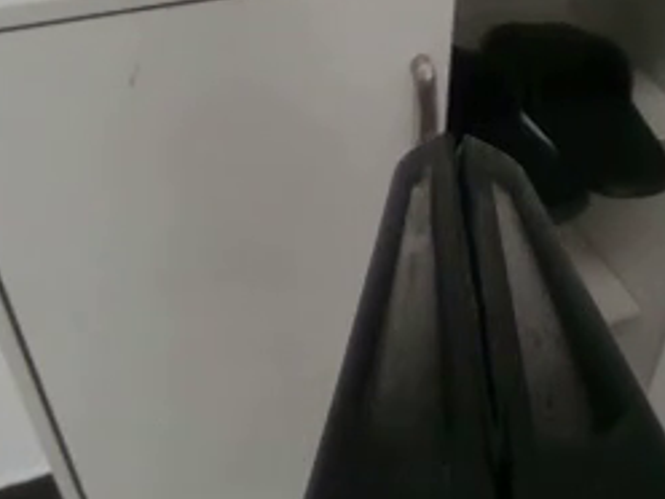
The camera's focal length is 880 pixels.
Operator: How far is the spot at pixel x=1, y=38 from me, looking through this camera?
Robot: 0.403 meters.
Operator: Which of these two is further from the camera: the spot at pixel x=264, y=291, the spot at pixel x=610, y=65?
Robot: The spot at pixel x=610, y=65.
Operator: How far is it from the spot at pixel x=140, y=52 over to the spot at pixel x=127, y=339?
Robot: 0.198 meters.
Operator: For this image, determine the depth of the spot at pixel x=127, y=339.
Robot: 0.554 meters.
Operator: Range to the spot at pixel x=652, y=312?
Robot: 0.845 meters.
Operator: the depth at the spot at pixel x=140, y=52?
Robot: 0.429 meters.
